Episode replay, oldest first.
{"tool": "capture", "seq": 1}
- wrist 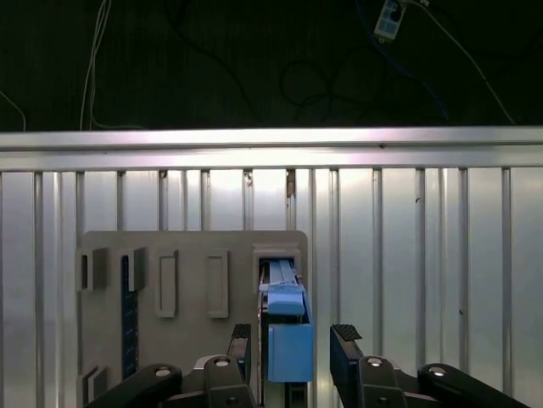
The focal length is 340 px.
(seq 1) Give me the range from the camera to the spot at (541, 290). 31 cm
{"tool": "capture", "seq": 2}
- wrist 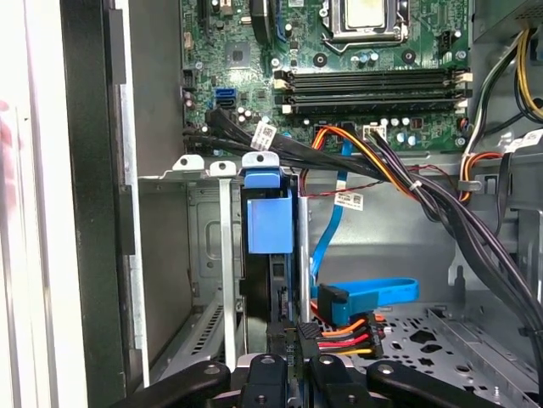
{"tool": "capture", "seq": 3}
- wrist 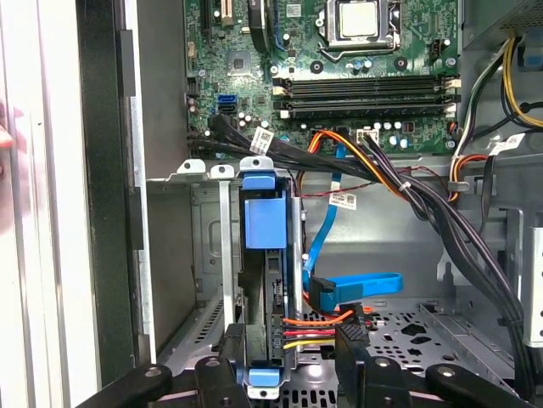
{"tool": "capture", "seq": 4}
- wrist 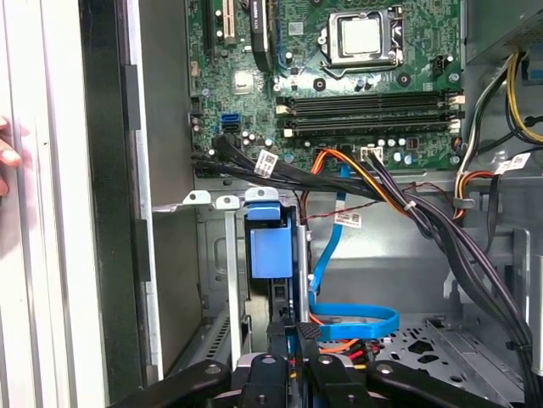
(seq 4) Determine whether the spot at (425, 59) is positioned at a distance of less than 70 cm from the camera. yes
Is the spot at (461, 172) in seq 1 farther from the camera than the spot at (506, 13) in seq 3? yes
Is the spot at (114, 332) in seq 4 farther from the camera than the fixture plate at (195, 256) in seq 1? no
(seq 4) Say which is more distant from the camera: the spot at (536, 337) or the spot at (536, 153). the spot at (536, 153)
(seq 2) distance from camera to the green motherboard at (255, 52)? 29 cm
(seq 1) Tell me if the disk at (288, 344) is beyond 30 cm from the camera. no
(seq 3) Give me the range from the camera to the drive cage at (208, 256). 34 cm
